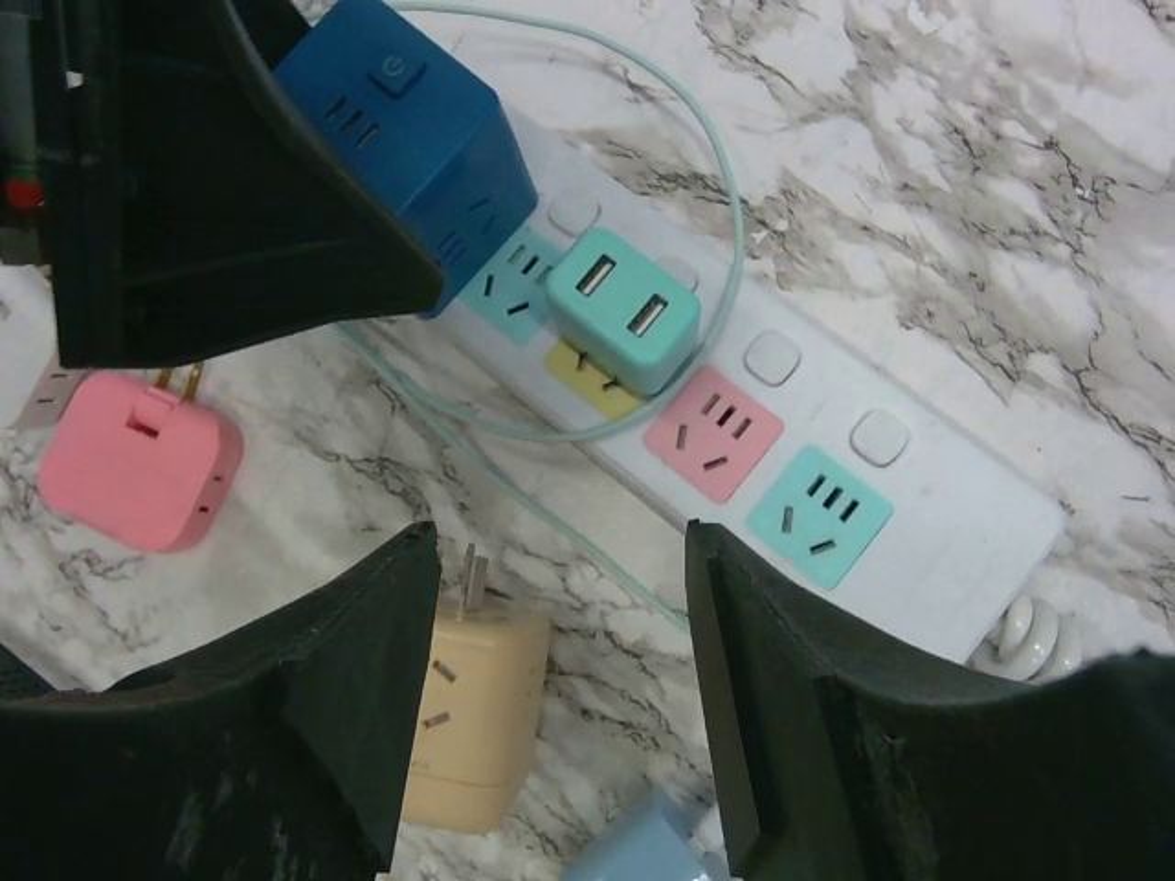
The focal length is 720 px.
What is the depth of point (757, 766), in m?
0.089
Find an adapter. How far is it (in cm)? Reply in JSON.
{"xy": [414, 123], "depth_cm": 19.0}
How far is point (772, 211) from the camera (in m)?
0.270
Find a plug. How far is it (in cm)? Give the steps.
Location: (621, 311)
Edge pixels: (561, 262), (683, 359)
Span in the image = sqrt((683 - 561)^2 + (359 - 262)^2) = 156 px
Physical span: about 4.2 cm
Depth = focal length * physical span / span in the image = 720 * 4.2 / 156 = 19.4 cm
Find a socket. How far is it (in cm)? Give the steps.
Location: (817, 514)
Edge pixels: (776, 482), (864, 552)
Span in the image = sqrt((864 - 776)^2 + (552 - 482)^2) = 112 px
Physical span: about 3.4 cm
Depth = focal length * physical span / span in the image = 720 * 3.4 / 112 = 21.9 cm
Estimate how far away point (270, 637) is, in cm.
8.8
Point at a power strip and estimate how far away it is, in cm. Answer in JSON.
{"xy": [797, 448], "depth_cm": 22.6}
